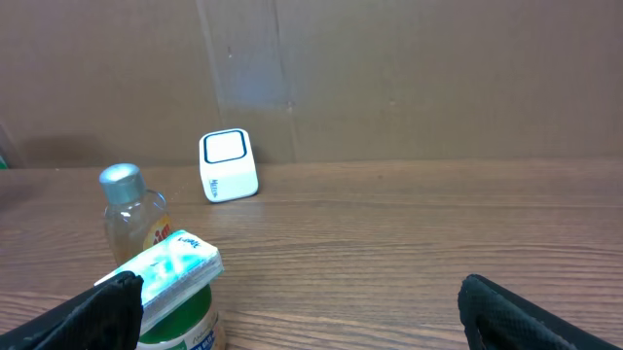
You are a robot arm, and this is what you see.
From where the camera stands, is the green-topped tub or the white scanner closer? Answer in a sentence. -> It looks like the green-topped tub is nearer.
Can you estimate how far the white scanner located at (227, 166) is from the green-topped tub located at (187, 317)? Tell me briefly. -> Somewhere around 32 centimetres.
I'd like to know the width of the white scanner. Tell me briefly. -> The white scanner: about 9 centimetres.
